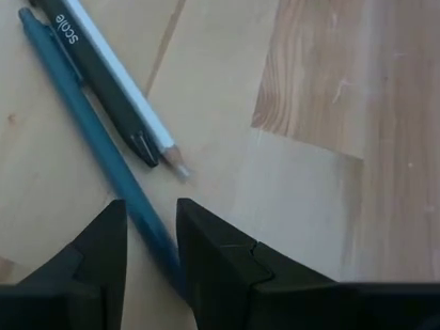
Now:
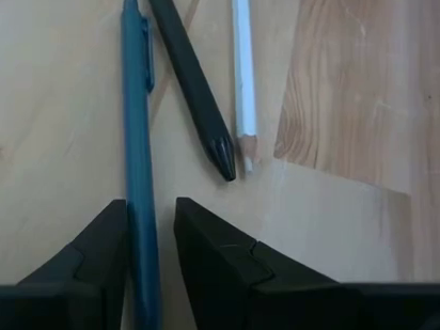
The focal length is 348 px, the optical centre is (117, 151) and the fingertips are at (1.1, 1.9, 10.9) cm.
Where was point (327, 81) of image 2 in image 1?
[300, 62]
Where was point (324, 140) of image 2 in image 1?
[294, 112]
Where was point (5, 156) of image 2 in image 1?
[17, 122]
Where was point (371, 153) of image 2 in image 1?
[333, 124]
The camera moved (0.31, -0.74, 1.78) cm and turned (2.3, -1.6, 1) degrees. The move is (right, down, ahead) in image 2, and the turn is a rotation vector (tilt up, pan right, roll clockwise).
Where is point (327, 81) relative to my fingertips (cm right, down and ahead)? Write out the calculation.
Same point in image 1: (300, 62)
Lens distortion: small
Corrected for the turn = (300, 62) rotated by (-2.3, 1.6, -1) degrees = (309, 72)
Shift in x = 309 - 327 = -18 px
Pixels from centre = 309 - 117 = 192 px
Depth = (focal length * move right - pixels from centre * move ahead) / shift = (348 * 0.31 - 192 * 1.78) / (-18) = (107.88 - 341.76) / (-18) = -233.88 / (-18) = 13.0 cm
Right of the camera = (x - centre x) * depth / focal length = (327 - 117) * 13.0 / 348 = 7.8 cm
Down from the camera = (y - centre y) * depth / focal length = (81 - 151) * 13.0 / 348 = -2.6 cm
Offset = (right, down, depth) - fingertips = (7.8, -2.6, 13.0) - (1.1, 1.9, 10.9) = (6.7, -4.5, 2.1) cm
Between the fingers? no
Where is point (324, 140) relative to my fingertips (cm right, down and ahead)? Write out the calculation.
Same point in image 1: (294, 112)
Lens distortion: small
Corrected for the turn = (294, 112) rotated by (-2.3, 1.6, -1) degrees = (305, 122)
Shift in x = 305 - 324 = -19 px
Pixels from centre = 305 - 117 = 188 px
Depth = (focal length * move right - pixels from centre * move ahead) / shift = (348 * 0.31 - 188 * 1.78) / (-19) = (107.88 - 334.64) / (-19) = -226.76 / (-19) = 11.9 cm
Right of the camera = (x - centre x) * depth / focal length = (324 - 117) * 11.9 / 348 = 7.1 cm
Down from the camera = (y - centre y) * depth / focal length = (140 - 151) * 11.9 / 348 = -0.4 cm
Offset = (right, down, depth) - fingertips = (7.1, -0.4, 11.9) - (1.1, 1.9, 10.9) = (6.0, -2.3, 1.0) cm
Between the fingers? no
